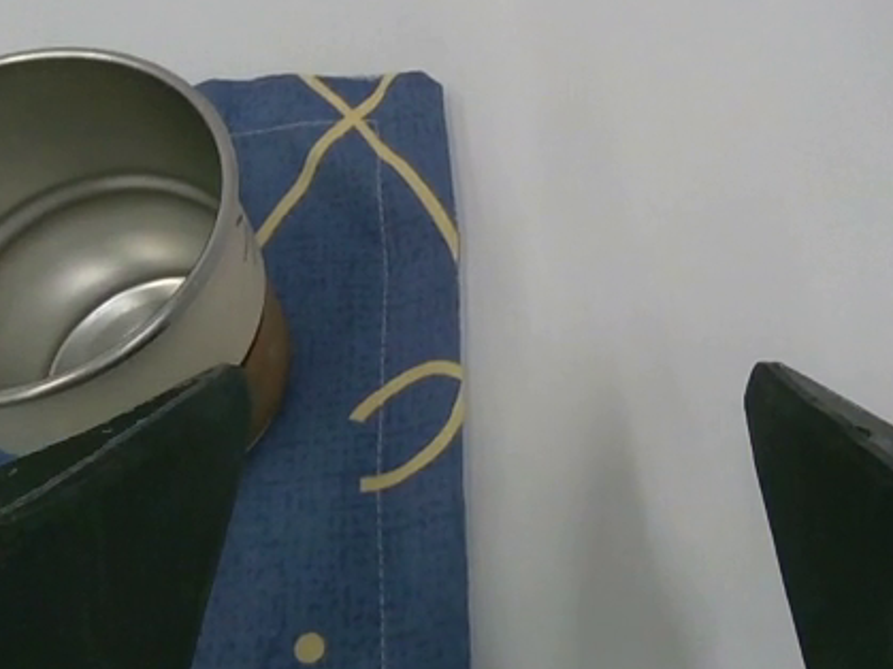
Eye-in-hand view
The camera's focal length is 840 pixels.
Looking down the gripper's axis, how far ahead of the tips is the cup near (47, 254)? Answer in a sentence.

The forward offset of the cup near (47, 254) from the gripper's fingertips along the gripper's axis is 5.4 cm.

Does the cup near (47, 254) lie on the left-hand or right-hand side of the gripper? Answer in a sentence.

Relative to the gripper, the cup near (47, 254) is on the left.

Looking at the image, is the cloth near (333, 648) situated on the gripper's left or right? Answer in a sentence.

To center on the cloth near (333, 648), the arm must translate left.

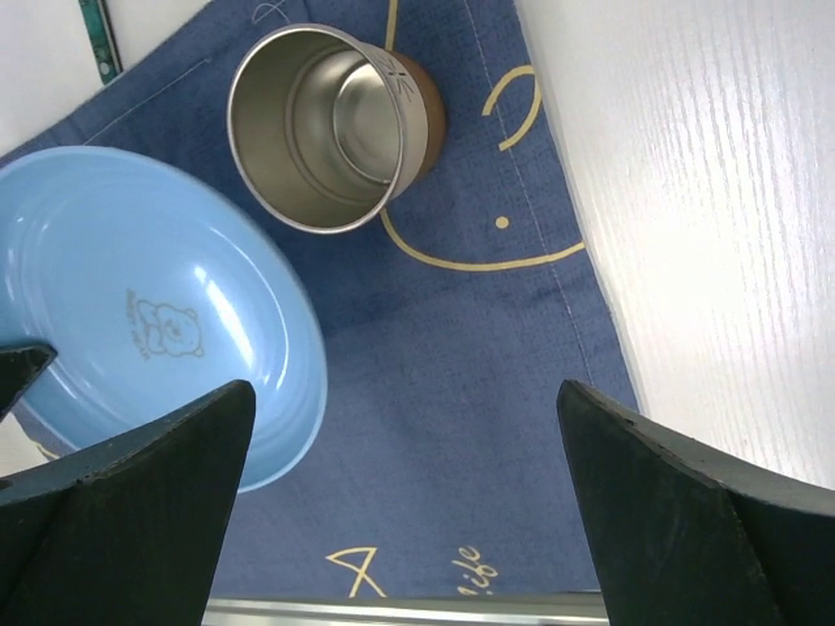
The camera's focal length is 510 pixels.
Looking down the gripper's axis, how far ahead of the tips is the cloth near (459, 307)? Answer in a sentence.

The forward offset of the cloth near (459, 307) from the gripper's fingertips along the gripper's axis is 11.3 cm.

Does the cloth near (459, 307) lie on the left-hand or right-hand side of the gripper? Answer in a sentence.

Relative to the gripper, the cloth near (459, 307) is on the right.

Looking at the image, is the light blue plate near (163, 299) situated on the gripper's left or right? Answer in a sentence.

To center on the light blue plate near (163, 299), the arm must translate left.

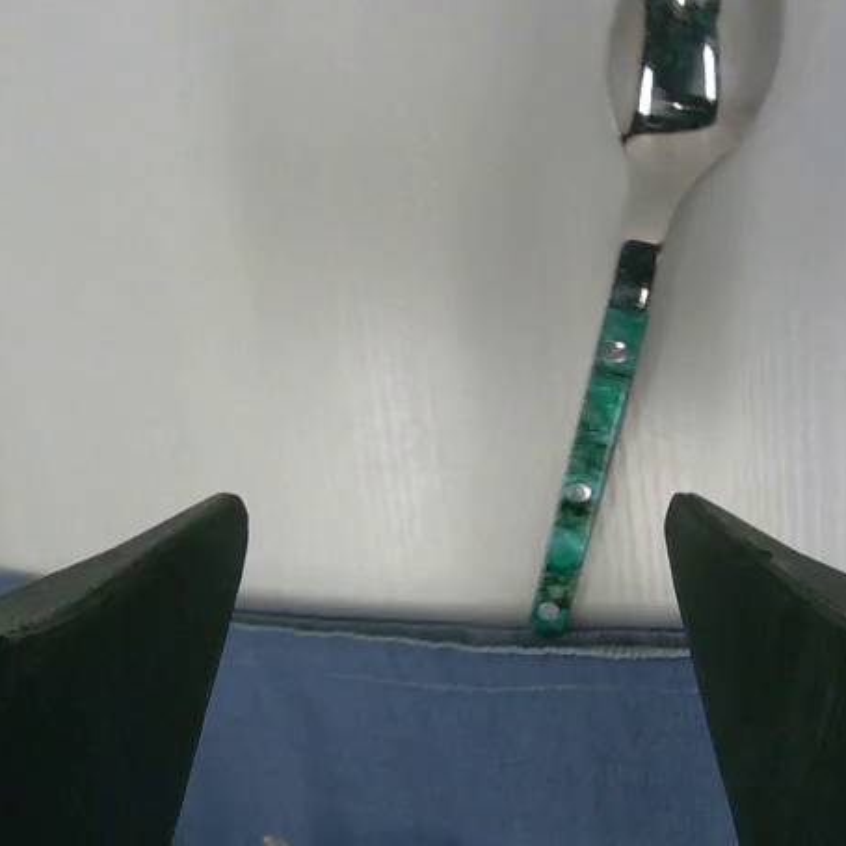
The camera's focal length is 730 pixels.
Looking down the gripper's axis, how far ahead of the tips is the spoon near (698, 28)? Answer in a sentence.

The forward offset of the spoon near (698, 28) from the gripper's fingertips along the gripper's axis is 11.4 cm.

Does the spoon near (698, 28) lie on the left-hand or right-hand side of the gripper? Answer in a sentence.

Relative to the gripper, the spoon near (698, 28) is on the right.

